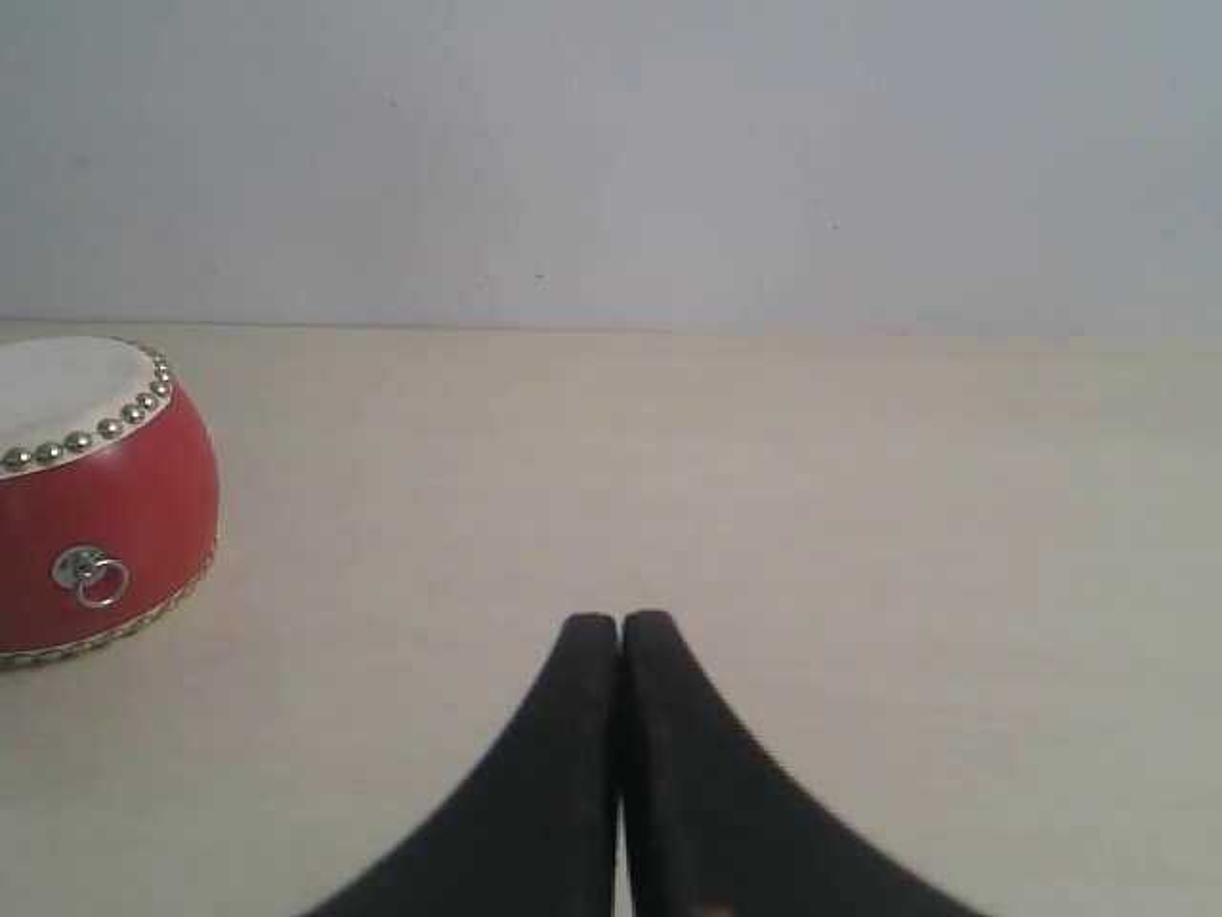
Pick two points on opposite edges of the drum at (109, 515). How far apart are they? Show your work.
Physical span ≈ 13.6 cm
Edges: (109, 339), (109, 640)
Span in the image = 640 − 339 = 301 px
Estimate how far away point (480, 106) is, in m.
0.619
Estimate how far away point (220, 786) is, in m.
0.348
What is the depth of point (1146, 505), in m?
0.498
